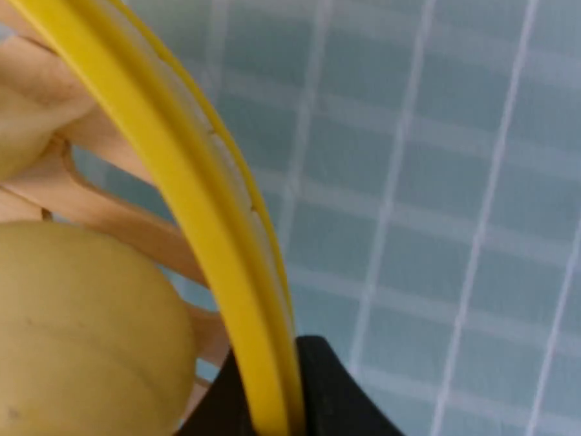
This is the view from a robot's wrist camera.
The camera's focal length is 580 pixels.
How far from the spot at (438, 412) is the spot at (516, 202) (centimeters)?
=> 11.1 centimeters.
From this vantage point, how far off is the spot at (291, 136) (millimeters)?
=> 277 millimeters.
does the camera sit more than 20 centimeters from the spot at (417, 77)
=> Yep.
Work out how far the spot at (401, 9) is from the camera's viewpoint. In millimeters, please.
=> 271 millimeters.
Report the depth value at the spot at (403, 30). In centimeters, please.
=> 27.2 centimeters.
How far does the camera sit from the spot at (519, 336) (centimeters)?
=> 29.5 centimeters.
